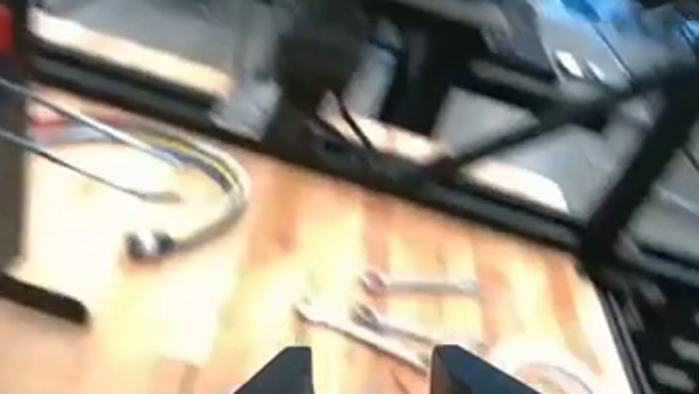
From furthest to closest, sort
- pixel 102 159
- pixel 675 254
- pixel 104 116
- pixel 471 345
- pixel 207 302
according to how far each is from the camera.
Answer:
pixel 675 254, pixel 104 116, pixel 102 159, pixel 471 345, pixel 207 302

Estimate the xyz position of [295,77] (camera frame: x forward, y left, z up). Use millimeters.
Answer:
(705, 57, 122)

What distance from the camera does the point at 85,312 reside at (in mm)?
449

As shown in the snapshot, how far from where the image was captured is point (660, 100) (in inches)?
26.32

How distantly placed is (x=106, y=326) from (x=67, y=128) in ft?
0.90

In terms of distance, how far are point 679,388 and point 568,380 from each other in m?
0.35

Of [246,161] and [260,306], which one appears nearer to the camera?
[260,306]

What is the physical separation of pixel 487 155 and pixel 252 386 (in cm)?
65.9

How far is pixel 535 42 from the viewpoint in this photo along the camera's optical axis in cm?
139.3

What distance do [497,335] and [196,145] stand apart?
35.5cm

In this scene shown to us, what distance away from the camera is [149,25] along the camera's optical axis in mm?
3263

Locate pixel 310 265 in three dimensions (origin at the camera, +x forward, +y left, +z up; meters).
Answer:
(0.592, 0.036, -0.061)

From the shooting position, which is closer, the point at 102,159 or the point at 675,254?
the point at 102,159

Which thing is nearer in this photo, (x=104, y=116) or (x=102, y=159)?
(x=102, y=159)

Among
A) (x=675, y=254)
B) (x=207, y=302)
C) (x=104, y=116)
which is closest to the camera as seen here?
(x=207, y=302)

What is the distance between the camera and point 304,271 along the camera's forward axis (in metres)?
0.58

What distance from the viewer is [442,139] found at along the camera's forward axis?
4.344 feet

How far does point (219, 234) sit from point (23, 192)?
19.1cm

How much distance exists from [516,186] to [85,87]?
20.73 inches

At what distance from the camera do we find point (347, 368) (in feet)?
1.63

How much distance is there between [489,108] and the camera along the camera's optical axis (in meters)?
1.29

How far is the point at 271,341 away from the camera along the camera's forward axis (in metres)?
0.49

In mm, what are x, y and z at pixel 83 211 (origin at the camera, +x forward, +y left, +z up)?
(553, 224, -12)
